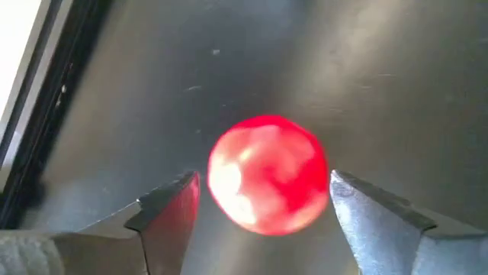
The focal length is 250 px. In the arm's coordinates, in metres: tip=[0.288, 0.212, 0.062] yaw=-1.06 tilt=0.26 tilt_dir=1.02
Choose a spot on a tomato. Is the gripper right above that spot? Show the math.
Tomato: at (266, 173)
Spot straight below the gripper: (268, 179)
Error right in the image ~ -0.001 m
Error up in the image ~ 0.002 m
Image right, in the arm's axes = (cos(yaw), sin(yaw)) = (cos(-1.06), sin(-1.06)) = (0.489, -0.872)
Image up, in the arm's axes = (-sin(yaw), cos(yaw)) = (0.872, 0.489)
Move = error right * image right + error up * image up = -0.001 * (0.489, -0.872) + 0.002 * (0.872, 0.489) = (0.001, 0.002) m
Target = tip + move = (0.288, 0.212) + (0.001, 0.002) = (0.289, 0.214) m
Distance to move = sqrt(0.001**2 + 0.002**2) = 0.002 m
Lined up (within 0.02 m)? 0.002 < 0.02, so yes
